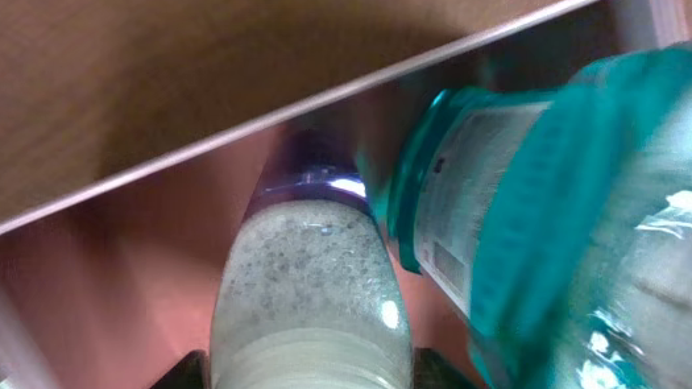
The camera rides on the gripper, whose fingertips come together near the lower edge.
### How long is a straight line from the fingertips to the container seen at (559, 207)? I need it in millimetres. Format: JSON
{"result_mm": 61}

